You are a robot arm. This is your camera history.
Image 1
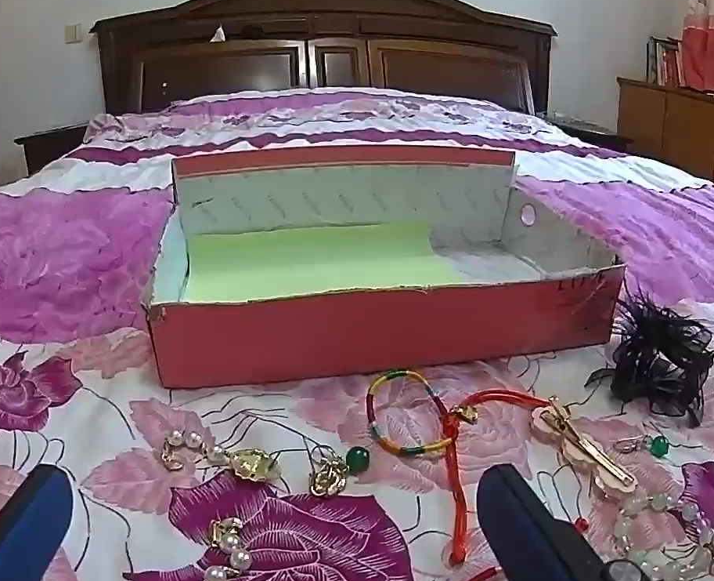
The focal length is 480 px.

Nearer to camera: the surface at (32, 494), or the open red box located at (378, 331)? surface at (32, 494)
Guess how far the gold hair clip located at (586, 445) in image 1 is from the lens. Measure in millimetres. 194
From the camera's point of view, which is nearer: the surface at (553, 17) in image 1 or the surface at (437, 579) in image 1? surface at (437, 579) in image 1
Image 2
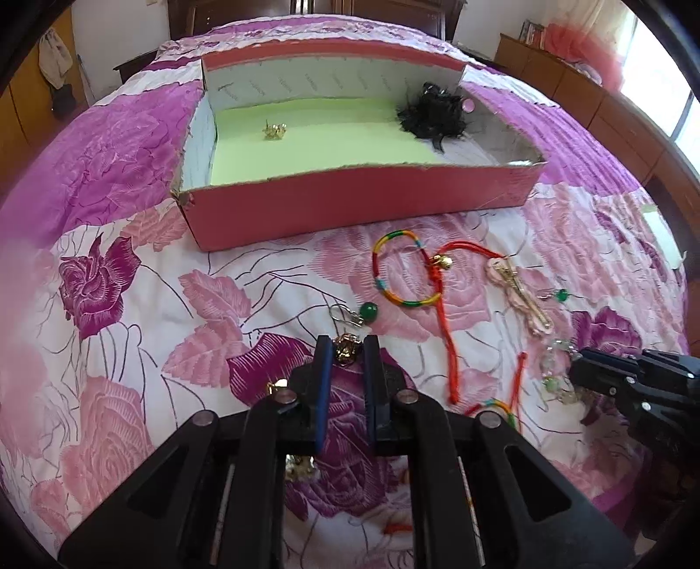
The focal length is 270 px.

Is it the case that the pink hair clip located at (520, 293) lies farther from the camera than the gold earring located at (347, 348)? yes
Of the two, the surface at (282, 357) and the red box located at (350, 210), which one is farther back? red box located at (350, 210)
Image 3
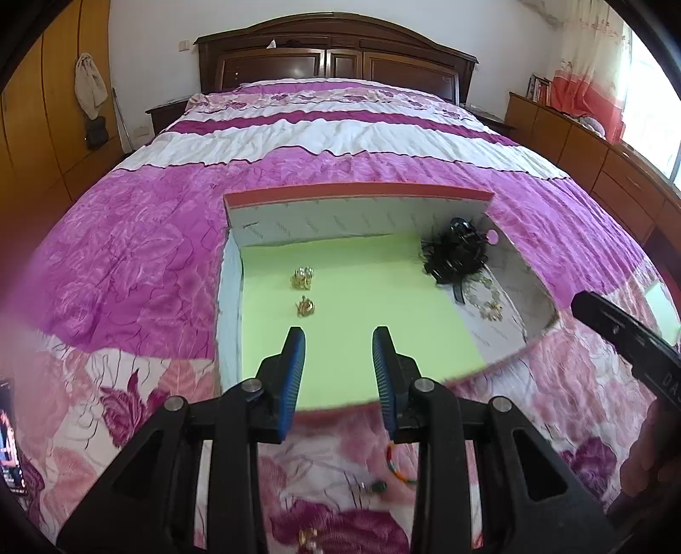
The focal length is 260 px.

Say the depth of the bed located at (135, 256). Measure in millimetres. 235
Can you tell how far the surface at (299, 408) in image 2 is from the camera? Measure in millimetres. 74
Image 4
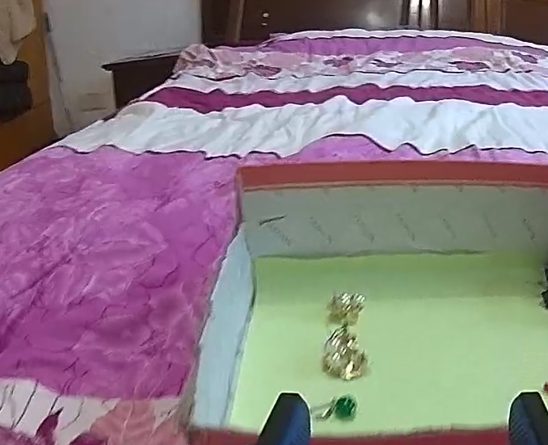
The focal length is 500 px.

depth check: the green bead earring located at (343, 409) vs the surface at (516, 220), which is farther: surface at (516, 220)
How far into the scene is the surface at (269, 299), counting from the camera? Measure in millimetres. 313
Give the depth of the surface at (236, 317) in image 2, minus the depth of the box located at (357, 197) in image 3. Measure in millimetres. -99
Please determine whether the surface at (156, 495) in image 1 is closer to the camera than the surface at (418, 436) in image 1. yes
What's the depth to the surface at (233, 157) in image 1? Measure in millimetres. 328
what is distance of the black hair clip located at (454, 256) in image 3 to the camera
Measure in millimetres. 246
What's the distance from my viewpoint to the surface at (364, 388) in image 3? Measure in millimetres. 180
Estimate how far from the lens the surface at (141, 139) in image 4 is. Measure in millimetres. 696
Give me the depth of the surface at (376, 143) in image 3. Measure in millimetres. 543
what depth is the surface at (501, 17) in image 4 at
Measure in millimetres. 1665
